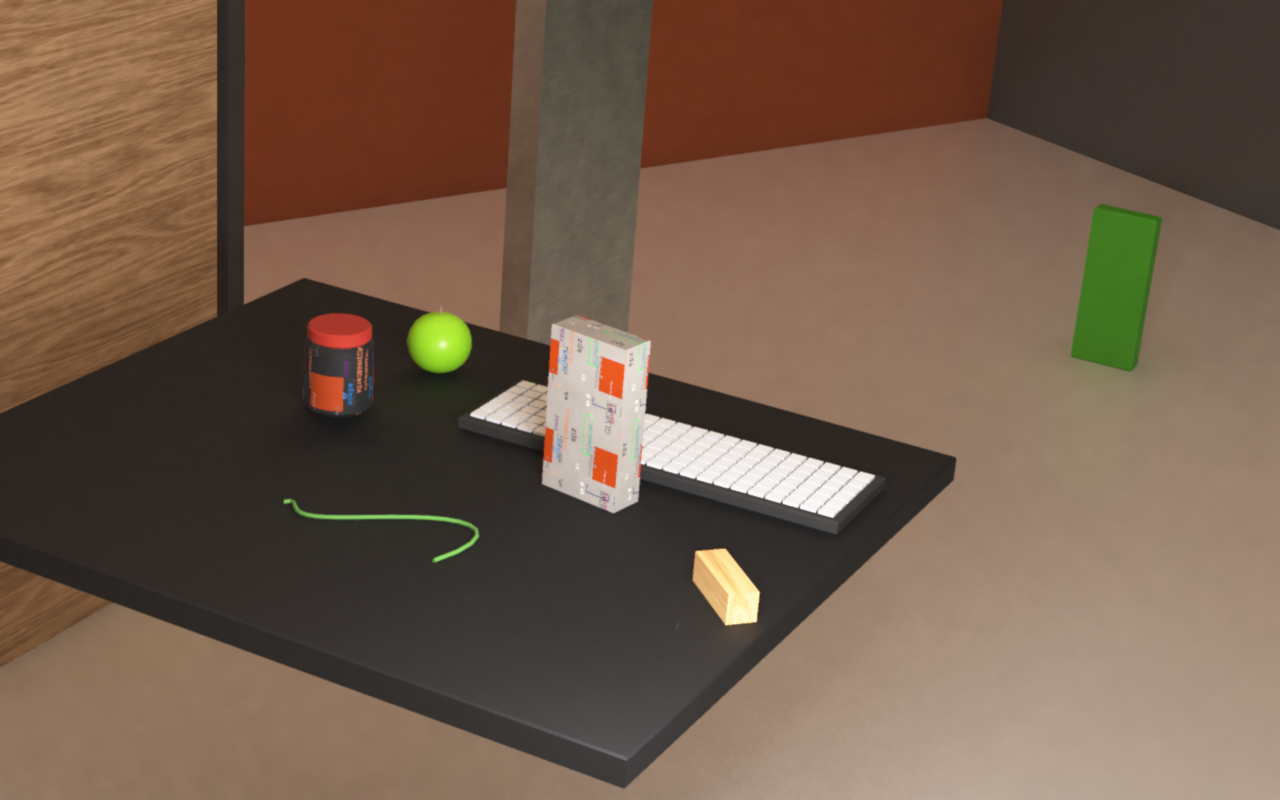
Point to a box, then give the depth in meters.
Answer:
[595,412], 2.205 meters

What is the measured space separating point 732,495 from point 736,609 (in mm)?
245

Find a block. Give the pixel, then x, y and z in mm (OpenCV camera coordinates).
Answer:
[725, 586], at (77, 168, 2037)

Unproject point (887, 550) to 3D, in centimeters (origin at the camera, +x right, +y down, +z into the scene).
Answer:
(41.8, 25.4, 381.9)

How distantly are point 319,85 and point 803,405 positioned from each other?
4.728ft

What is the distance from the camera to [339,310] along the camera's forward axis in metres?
2.677

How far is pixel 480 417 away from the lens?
238.1 centimetres

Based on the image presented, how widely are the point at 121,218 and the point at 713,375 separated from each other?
1.536 m

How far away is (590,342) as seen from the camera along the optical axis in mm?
2184

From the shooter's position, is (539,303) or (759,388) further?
(759,388)

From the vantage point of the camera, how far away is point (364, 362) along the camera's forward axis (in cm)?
237.6

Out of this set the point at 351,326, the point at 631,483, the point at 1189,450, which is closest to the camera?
the point at 631,483

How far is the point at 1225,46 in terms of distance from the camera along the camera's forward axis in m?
5.661

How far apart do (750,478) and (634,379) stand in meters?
0.183

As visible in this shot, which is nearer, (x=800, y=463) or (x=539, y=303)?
(x=800, y=463)

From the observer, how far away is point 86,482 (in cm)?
220.5

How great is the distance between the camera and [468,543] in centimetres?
213.6

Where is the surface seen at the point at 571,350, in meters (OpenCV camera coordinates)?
(-0.067, -0.048, 2.202)

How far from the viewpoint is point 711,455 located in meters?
2.333
